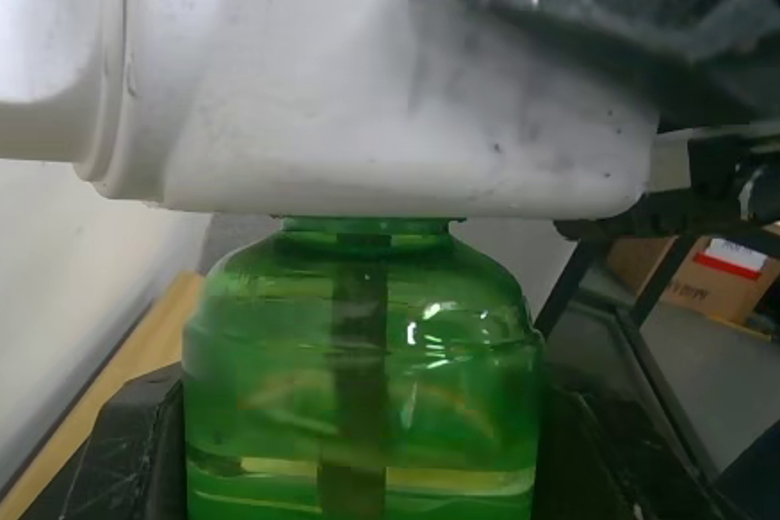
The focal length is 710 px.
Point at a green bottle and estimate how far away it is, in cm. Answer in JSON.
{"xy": [362, 378], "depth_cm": 6.9}
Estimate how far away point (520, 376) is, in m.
0.07
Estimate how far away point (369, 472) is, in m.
0.07
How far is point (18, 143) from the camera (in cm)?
6.2
